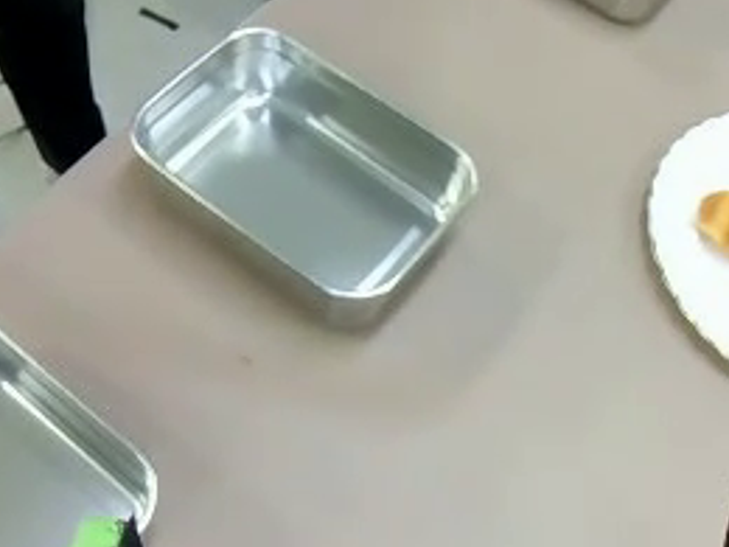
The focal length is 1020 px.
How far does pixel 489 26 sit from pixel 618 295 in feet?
0.755

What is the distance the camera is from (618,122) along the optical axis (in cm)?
69.1

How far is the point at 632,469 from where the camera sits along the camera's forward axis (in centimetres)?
56.0

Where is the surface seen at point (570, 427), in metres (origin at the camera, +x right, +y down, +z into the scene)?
(0.118, 0.088, 0.569)

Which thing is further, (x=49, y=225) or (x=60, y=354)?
(x=49, y=225)

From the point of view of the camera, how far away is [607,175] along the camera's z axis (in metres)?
0.665

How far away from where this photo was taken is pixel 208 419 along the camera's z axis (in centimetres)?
54.9

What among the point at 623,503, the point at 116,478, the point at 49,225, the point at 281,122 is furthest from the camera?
the point at 281,122

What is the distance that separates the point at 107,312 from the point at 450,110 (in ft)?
0.873

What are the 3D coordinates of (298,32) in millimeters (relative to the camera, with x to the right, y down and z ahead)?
(-46, -169, 701)

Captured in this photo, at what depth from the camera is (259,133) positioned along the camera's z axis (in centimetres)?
64.2

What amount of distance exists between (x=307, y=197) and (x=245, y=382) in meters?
0.128

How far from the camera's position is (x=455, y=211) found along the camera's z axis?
1.910 ft

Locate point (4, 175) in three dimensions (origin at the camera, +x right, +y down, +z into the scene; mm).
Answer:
(-627, -170, 1690)

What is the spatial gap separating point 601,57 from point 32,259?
0.423 meters

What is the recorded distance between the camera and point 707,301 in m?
0.607

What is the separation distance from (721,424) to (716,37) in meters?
0.326

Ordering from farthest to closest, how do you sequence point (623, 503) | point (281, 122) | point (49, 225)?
point (281, 122) > point (49, 225) > point (623, 503)

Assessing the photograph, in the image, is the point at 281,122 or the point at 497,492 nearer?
the point at 497,492

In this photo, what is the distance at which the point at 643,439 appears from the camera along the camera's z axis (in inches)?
22.44

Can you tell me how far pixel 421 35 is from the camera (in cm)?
71.2

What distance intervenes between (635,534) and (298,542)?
0.609 feet
